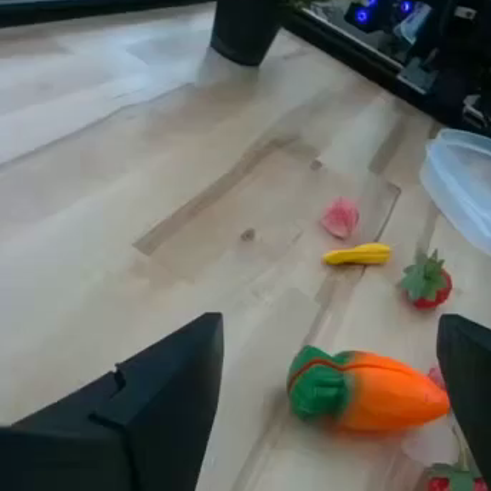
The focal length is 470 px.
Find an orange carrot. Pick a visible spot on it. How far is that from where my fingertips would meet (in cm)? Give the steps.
Where the fingertips would meet: pixel (333, 333), depth ≈ 11.0 cm
Orange carrot: pixel (370, 391), depth ≈ 22.8 cm
Forward = object depth - fingertip depth = 22.8 - 11.0 = 11.8 cm
Right of the fingertips ≈ 2.9 cm
Down from the fingertips ≈ 4.9 cm
Total distance = sqrt(forward^2 + right^2 + down^2) = sqrt(11.8^2 + 2.9^2 + 4.9^2) = 13.1 cm
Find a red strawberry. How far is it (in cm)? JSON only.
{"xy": [427, 282], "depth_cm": 33.3}
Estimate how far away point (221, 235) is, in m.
0.321
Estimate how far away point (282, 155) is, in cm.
43.0
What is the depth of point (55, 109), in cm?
34.6
